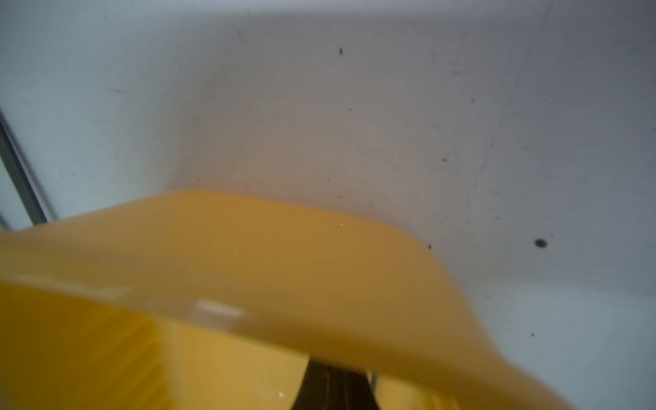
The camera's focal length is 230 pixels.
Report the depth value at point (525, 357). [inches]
4.0 in.
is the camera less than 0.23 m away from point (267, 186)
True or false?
True.
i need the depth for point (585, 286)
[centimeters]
8.8 cm.
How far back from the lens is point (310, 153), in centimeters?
8.8 cm.
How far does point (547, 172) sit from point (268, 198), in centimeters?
10.2 cm.
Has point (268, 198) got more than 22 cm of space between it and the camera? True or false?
False.
